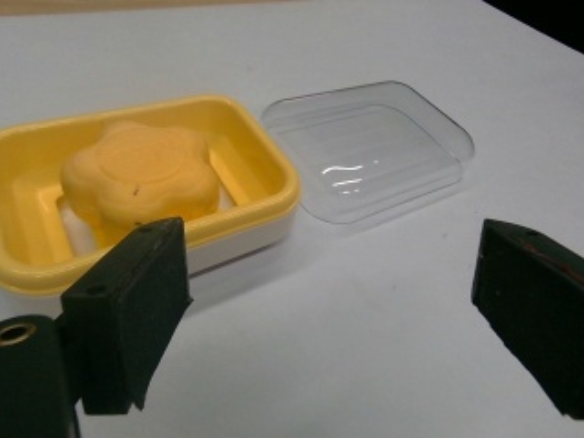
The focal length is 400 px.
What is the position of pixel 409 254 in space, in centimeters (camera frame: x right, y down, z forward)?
(6.4, 1.9, 21.7)

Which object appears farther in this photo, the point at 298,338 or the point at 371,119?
the point at 371,119

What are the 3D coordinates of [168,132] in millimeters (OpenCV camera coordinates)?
(-56, -39, 180)

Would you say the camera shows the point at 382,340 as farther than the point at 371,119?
No

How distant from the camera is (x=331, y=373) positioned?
0.17 metres

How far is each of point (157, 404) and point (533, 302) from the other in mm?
131

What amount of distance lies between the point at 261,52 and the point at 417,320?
10.26 inches

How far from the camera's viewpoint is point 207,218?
6.38 inches

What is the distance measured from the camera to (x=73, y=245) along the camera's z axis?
17.8 cm

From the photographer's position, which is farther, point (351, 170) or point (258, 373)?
point (351, 170)

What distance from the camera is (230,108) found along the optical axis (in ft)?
0.72

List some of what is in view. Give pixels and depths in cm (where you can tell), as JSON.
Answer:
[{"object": "clear plastic lid", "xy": [371, 152]}, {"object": "orange flower-shaped soap", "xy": [137, 172], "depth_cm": 15.9}, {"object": "yellow plastic soap dish", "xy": [6, 265], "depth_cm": 13.4}]

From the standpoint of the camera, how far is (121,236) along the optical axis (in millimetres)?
155

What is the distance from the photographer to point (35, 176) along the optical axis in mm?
189

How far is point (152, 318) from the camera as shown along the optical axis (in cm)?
7.6

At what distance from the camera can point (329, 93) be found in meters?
0.31

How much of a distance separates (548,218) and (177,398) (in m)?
0.25

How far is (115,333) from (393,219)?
190mm
